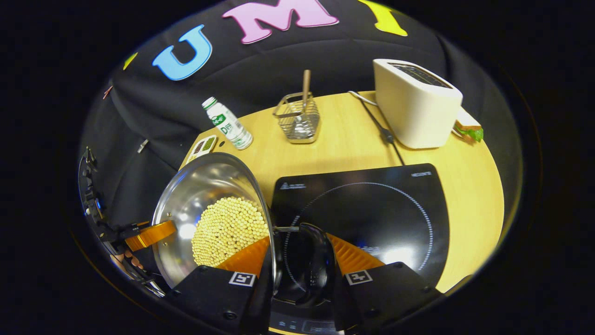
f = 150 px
**So is the induction cooktop at (372, 209) further from the camera than 20 inches, would you say? Yes or no?**
no

**In this picture, how far from the camera is pixel (345, 157), in inches?**
approx. 11.9 inches

**Find the depth of the toaster at (414, 104). (Unit: inches)**
approx. 6.5 inches

**Which has more distance from the camera: pixel (204, 103) or pixel (347, 177)?**
pixel (204, 103)

